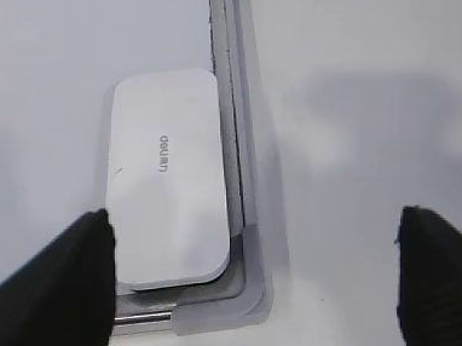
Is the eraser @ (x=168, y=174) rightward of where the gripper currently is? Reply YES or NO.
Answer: NO
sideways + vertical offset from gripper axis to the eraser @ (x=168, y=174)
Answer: left 0.042 m / down 0.081 m
